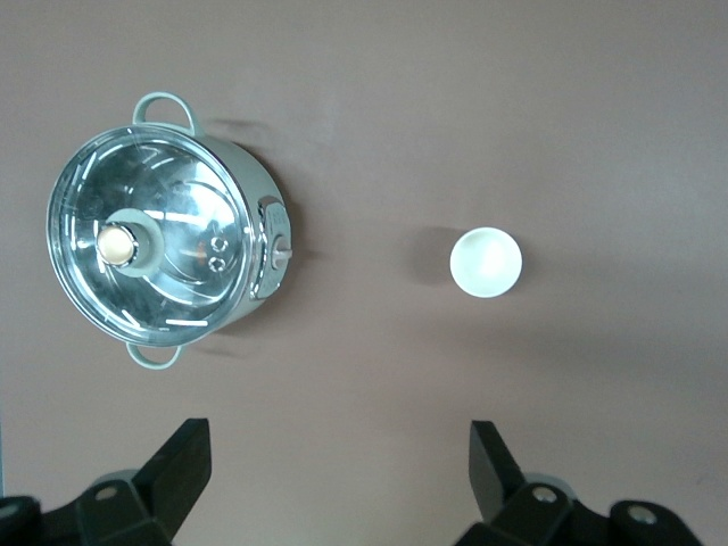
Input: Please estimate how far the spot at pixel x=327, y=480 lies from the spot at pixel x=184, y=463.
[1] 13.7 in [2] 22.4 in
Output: 2
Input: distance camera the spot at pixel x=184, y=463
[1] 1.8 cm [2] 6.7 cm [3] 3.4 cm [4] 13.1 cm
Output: 4
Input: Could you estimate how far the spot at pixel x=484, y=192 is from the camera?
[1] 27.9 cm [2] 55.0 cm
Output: 2
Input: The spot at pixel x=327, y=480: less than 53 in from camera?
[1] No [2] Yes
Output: 2
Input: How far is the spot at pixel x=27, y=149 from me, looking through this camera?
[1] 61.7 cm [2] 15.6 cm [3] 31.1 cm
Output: 1
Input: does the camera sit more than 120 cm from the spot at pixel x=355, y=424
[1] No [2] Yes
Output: 1
